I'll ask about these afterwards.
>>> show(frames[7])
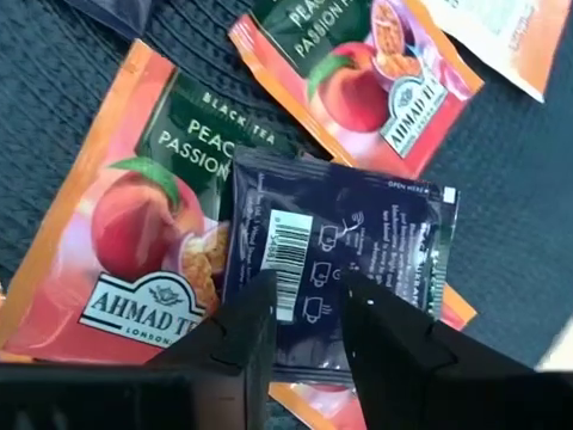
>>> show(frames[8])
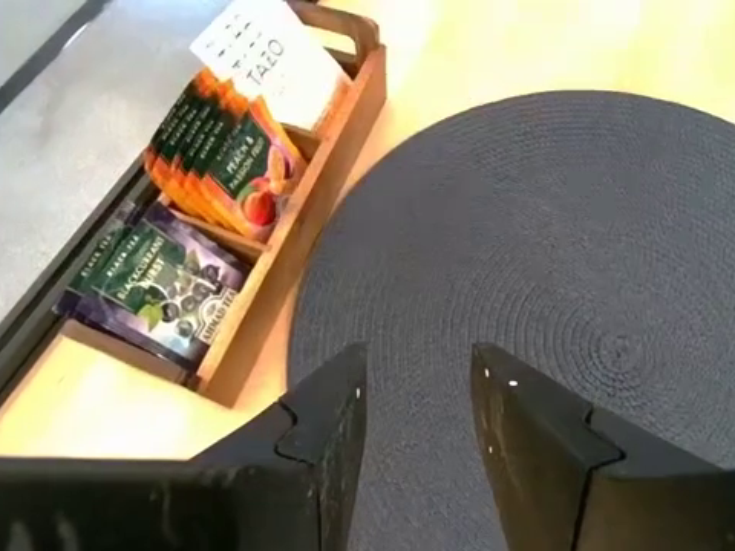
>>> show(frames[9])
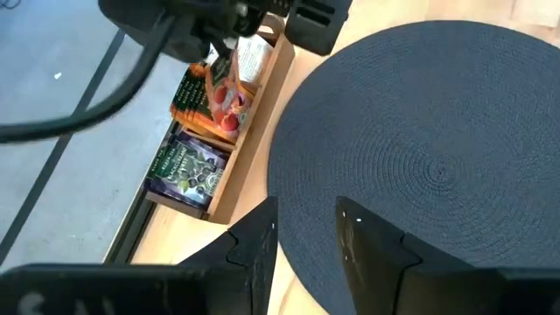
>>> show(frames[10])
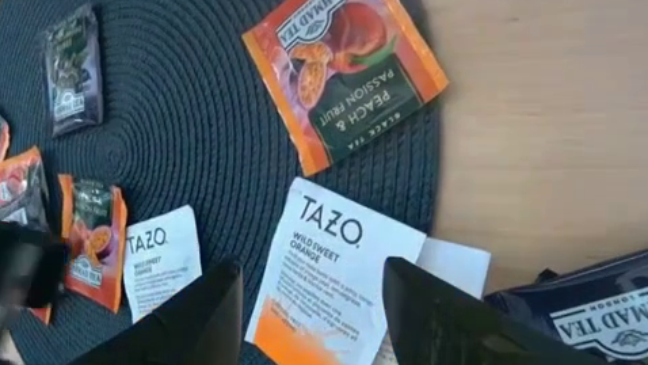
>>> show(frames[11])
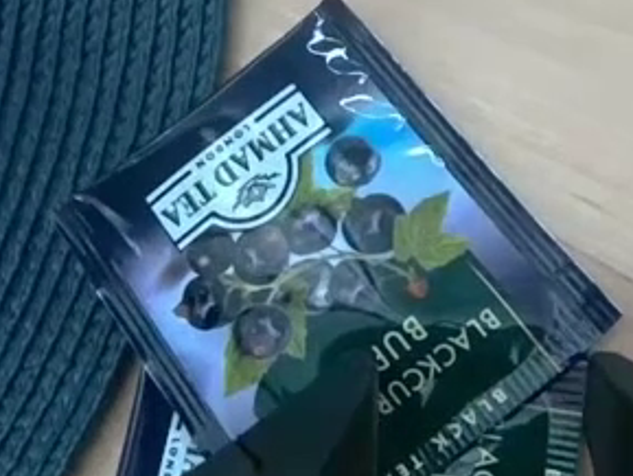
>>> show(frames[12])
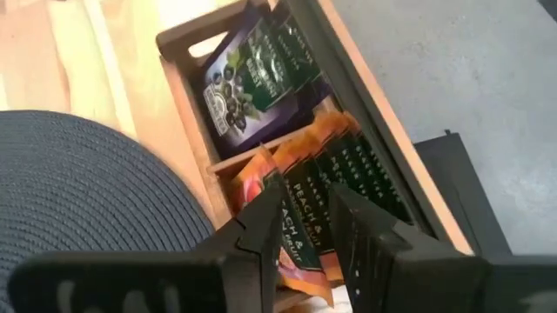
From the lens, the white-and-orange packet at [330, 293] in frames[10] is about 172mm away.
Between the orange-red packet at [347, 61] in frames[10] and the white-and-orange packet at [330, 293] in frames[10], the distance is 90mm.
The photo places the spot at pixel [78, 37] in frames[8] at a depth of 1533mm.
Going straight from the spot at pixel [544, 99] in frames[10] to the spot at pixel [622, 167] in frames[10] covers 29mm.
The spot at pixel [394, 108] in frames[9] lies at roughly 333mm from the camera.
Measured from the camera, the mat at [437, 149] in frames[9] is 311mm away.
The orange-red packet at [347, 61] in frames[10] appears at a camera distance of 171mm.
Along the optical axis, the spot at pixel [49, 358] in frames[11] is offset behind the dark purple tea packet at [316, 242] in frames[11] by 21mm.
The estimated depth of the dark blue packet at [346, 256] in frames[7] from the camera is 118mm.
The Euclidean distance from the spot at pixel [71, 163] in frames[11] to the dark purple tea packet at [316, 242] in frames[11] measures 56mm.
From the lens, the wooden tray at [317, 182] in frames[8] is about 298mm away.
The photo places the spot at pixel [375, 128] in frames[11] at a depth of 120mm.
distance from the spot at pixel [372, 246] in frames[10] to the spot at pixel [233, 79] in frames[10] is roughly 102mm
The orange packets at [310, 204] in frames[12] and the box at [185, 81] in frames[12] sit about 112mm from each other.
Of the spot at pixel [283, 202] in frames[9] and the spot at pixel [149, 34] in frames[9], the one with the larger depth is the spot at pixel [283, 202] in frames[9].
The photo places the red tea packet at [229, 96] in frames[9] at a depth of 299mm.
